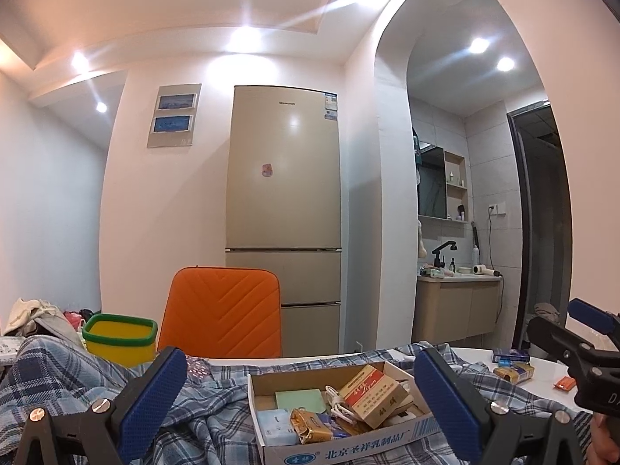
Width-wise, the fridge seen at (283, 180) comes in at 515 millimetres.
When the shallow cardboard box seen at (298, 457) and the fridge seen at (283, 180) are compared by distance to the camera, the closer is the shallow cardboard box.
